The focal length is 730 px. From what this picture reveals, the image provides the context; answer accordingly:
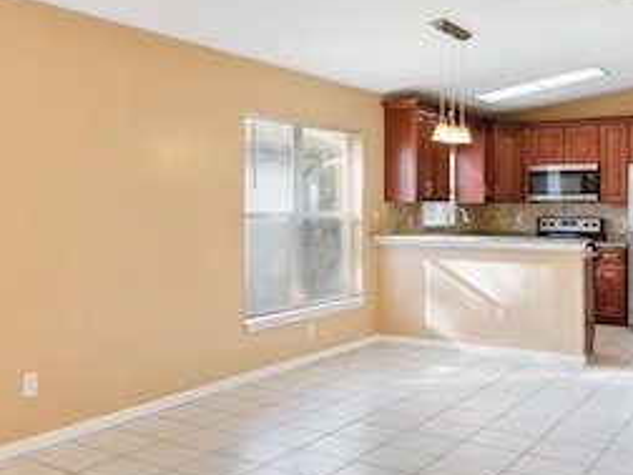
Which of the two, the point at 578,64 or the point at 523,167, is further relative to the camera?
the point at 523,167

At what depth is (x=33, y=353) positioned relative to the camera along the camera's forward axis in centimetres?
376

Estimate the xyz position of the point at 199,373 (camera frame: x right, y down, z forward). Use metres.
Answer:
(-0.82, 0.93, 4.95)

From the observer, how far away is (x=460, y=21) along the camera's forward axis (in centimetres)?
484

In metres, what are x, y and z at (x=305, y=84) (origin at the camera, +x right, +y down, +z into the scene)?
(-0.12, -1.26, 6.04)

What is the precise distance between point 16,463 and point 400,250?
14.4 feet

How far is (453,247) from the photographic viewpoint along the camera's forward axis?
22.6 ft

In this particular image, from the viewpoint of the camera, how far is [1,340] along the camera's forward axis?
3585 mm

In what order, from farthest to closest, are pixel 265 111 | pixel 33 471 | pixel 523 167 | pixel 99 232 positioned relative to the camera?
pixel 523 167, pixel 265 111, pixel 99 232, pixel 33 471

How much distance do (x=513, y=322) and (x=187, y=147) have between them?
134 inches

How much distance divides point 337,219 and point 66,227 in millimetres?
3226

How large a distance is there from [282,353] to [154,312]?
156 cm

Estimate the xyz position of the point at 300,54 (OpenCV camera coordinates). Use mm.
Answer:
(-144, -1334, 5337)

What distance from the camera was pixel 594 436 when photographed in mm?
4394

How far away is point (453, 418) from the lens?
4.67 meters

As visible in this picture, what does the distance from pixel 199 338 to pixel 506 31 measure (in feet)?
9.67

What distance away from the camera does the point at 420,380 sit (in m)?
5.66

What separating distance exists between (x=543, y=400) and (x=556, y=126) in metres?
4.36

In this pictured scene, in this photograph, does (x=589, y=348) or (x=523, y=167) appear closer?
(x=589, y=348)

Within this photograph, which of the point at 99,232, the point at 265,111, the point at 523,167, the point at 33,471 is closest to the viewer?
the point at 33,471

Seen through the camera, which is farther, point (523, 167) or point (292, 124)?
point (523, 167)

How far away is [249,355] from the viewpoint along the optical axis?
5.46 m

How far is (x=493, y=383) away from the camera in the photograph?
18.5ft
